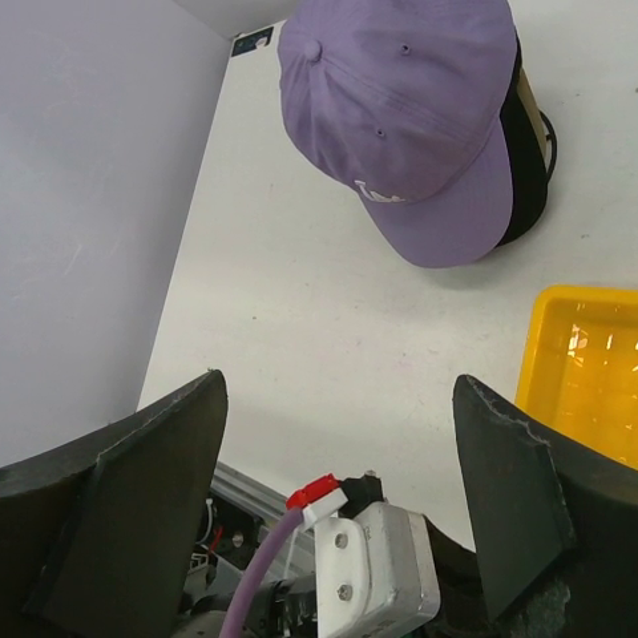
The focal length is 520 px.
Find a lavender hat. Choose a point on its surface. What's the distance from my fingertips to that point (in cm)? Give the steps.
Where the fingertips would meet: at (338, 384), depth ≈ 14.9 cm
Lavender hat: at (394, 85), depth ≈ 35.5 cm
Ahead = object depth - fingertip depth = 35.5 - 14.9 = 20.6 cm
Right of the fingertips ≈ 2.9 cm
Down from the fingertips ≈ -18.2 cm
Total distance = sqrt(ahead^2 + right^2 + down^2) = sqrt(20.6^2 + 2.9^2 + (-18.2)^2) = 27.6 cm
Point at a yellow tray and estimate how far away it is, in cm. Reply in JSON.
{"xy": [624, 366], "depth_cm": 43.3}
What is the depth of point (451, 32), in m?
0.35
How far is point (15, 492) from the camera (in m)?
0.06
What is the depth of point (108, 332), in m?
0.89
